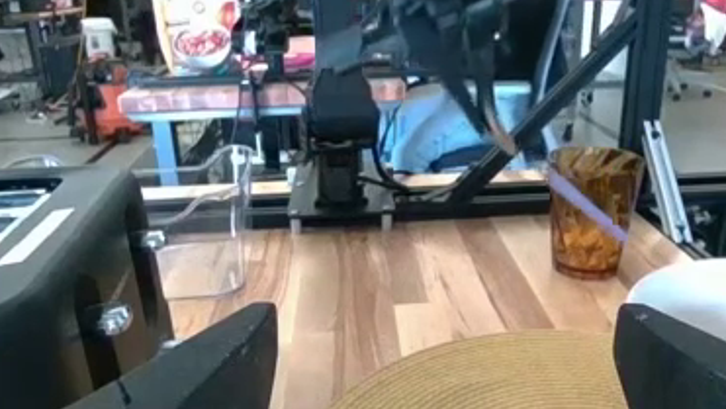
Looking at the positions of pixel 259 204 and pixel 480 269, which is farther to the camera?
pixel 259 204

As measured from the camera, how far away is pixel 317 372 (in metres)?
0.489

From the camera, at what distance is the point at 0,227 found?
380mm

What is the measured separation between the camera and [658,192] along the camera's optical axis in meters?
0.725

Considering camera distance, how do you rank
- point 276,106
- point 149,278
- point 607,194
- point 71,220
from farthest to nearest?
point 276,106 > point 607,194 > point 149,278 > point 71,220

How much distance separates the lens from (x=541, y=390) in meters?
0.445

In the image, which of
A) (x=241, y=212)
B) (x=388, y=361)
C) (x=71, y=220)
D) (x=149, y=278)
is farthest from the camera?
(x=241, y=212)

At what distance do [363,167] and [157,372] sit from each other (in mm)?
707

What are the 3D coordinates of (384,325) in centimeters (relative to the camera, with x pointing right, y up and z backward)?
(2.0, -10.5, -54.7)

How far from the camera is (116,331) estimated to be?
30.9 centimetres

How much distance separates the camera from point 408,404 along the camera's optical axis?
44.0 cm

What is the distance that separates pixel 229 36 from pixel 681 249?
158.4cm

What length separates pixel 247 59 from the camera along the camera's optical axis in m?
1.921

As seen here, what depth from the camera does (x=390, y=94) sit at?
1.841m

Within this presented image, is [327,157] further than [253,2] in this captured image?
No

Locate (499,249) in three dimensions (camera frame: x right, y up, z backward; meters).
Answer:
(0.151, -0.050, -0.687)

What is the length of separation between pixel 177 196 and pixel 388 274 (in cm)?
38.4

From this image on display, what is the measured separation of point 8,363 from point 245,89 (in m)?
1.670

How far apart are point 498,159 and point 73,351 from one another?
1.835ft

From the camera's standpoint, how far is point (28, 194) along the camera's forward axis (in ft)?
1.399

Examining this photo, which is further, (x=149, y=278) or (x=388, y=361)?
(x=388, y=361)

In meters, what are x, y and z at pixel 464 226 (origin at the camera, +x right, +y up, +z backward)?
(0.123, -0.026, -0.755)

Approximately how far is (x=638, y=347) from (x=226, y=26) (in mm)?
1984
